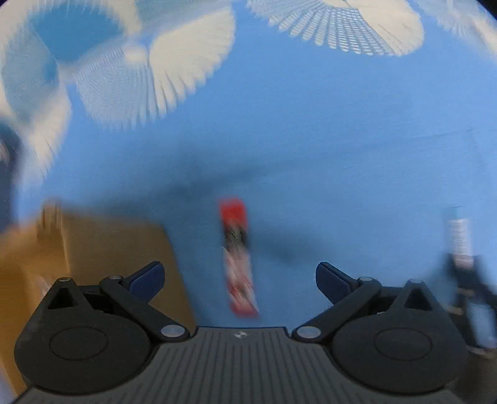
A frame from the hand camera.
### Does the red snack stick stretch wider than 1.2 centimetres? Yes or no?
yes

### Find the distance between the cardboard box at (93, 249) and the red snack stick at (238, 257). Roughly is fine. Say it as you would aloud.
twelve centimetres

### Guess the length of the red snack stick. Roughly is fine. Say it as you would aloud.
eleven centimetres

